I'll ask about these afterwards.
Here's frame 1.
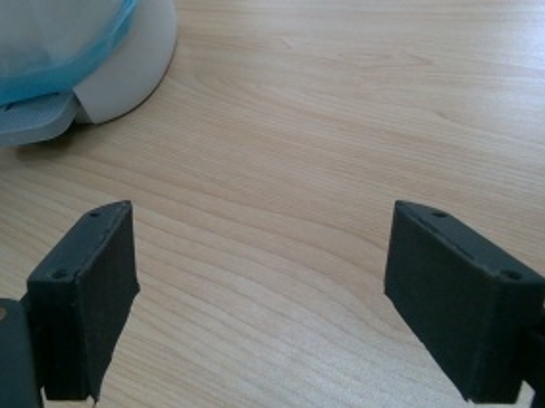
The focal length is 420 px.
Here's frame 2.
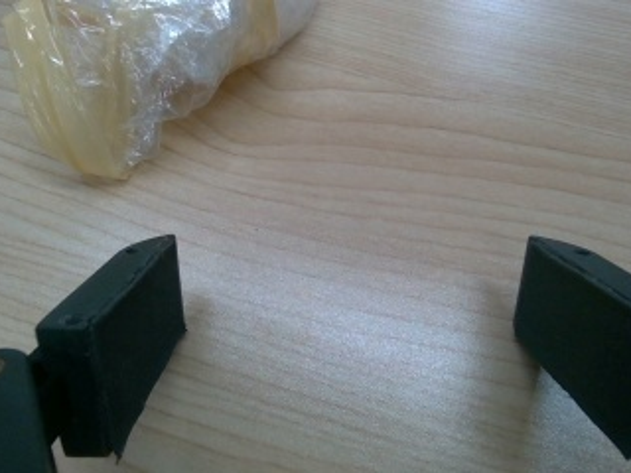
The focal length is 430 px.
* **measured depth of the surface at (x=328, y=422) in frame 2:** 4in
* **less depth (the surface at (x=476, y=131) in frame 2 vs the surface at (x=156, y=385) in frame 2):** the surface at (x=156, y=385) in frame 2
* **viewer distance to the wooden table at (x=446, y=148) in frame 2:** 5in
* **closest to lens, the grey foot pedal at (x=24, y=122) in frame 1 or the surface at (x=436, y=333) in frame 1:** the surface at (x=436, y=333) in frame 1
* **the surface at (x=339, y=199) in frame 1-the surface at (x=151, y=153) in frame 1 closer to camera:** the surface at (x=339, y=199) in frame 1
